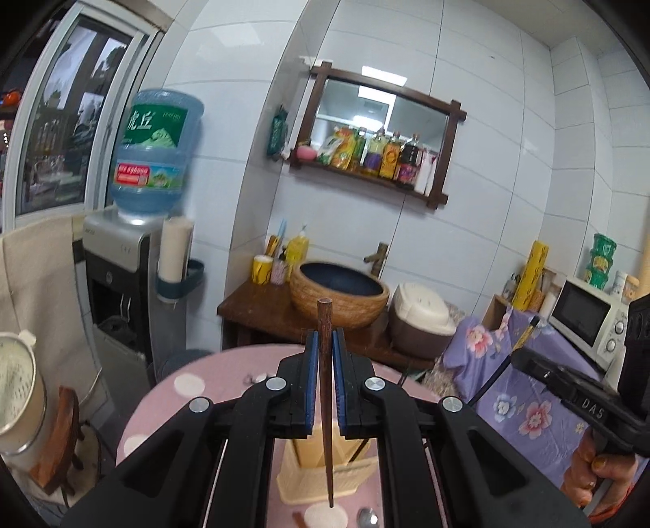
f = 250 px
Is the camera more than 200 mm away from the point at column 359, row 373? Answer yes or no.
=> no
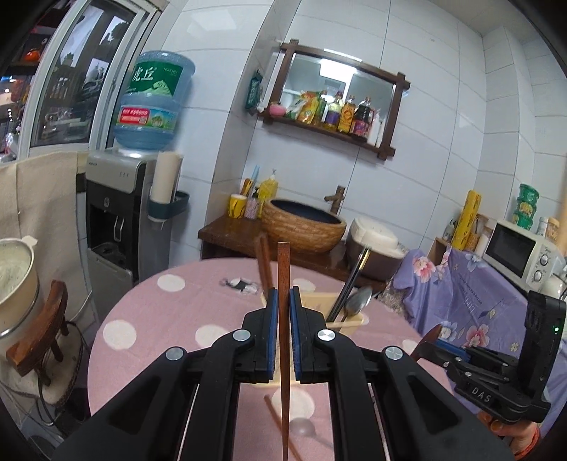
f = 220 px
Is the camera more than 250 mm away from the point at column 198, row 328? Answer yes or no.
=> yes
